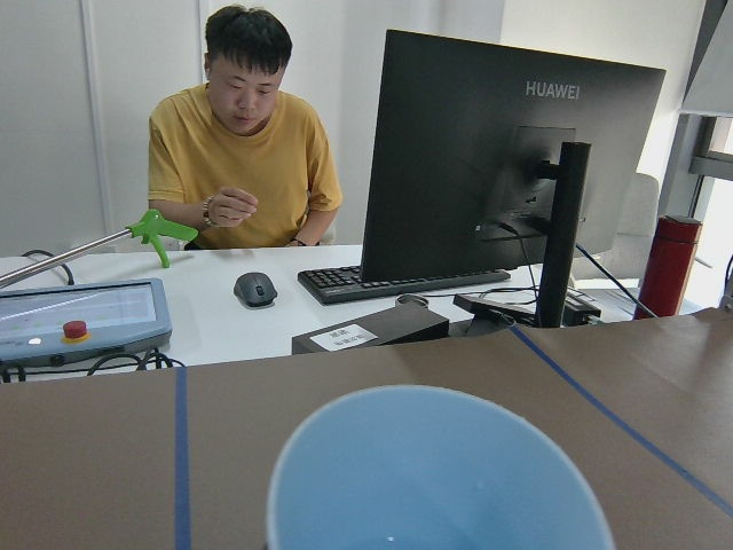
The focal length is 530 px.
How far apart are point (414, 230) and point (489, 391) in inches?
9.82

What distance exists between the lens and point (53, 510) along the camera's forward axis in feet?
1.181

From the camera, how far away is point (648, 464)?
0.434m

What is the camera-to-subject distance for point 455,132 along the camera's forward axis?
66.9 centimetres

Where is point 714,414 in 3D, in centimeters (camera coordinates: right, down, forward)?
(33.3, 13.5, 50.4)

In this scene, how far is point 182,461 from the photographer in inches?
16.15

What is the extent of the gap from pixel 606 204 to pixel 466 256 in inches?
10.12

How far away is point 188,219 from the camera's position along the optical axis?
1.095 metres

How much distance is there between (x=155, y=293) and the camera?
0.866 metres

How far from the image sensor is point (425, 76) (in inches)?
24.66

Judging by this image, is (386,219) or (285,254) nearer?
(386,219)

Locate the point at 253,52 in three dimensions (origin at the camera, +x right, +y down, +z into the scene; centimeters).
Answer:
(-21.4, -41.8, 99.8)

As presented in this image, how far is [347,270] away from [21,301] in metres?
0.538

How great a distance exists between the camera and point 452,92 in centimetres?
64.8

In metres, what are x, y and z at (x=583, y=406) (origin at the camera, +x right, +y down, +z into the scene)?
(0.207, 0.127, 0.504)

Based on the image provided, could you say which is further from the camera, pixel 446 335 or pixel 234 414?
pixel 446 335

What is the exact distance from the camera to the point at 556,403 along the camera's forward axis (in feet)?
1.657

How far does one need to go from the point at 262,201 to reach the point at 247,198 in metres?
0.113

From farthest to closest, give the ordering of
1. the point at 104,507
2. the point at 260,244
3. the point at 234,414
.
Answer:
the point at 260,244 > the point at 234,414 > the point at 104,507

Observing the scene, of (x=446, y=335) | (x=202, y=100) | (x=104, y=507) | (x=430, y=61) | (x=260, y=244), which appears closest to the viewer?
(x=104, y=507)

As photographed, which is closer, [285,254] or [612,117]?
[612,117]

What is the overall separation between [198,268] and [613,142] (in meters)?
0.750

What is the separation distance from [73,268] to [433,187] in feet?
2.308
